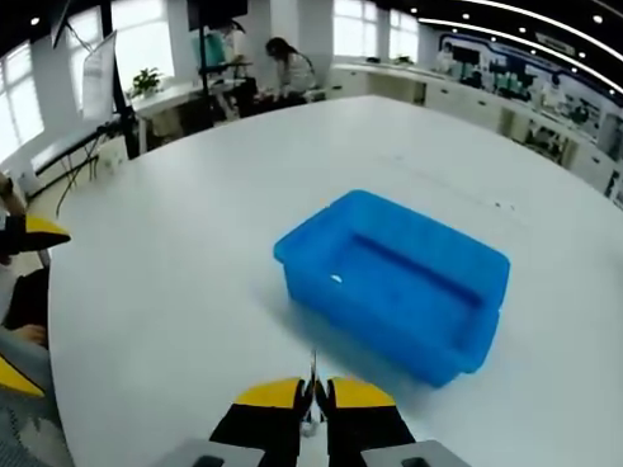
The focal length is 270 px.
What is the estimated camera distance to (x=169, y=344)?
0.609ft

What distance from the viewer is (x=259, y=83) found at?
2392 millimetres

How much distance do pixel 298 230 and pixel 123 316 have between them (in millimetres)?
190

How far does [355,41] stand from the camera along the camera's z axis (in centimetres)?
451.7

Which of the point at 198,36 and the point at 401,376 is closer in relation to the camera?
the point at 401,376

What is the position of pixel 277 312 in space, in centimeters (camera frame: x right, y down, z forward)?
(-2.8, 6.6, 21.4)

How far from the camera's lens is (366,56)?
4.799 m

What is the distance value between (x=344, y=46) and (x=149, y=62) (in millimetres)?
3697

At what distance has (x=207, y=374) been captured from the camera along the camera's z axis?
168mm

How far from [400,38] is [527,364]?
653.6cm

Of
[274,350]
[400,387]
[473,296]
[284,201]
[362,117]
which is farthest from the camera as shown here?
[362,117]

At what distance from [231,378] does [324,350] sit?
2.84 inches

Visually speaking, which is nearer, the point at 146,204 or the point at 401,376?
the point at 401,376

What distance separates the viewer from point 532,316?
0.191 m

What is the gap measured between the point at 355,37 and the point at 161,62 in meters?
3.797

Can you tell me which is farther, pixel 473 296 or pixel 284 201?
pixel 284 201

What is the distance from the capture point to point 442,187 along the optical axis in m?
0.382

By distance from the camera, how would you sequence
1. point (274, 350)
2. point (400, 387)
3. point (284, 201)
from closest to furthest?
point (400, 387)
point (274, 350)
point (284, 201)

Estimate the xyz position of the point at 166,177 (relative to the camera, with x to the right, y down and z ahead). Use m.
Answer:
(-0.264, -0.106, 0.433)

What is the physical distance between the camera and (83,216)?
352mm

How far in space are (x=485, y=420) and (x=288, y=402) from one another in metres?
0.162

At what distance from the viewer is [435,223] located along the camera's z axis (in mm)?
220

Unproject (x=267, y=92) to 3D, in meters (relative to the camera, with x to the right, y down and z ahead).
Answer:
(-0.398, -1.280, 2.157)
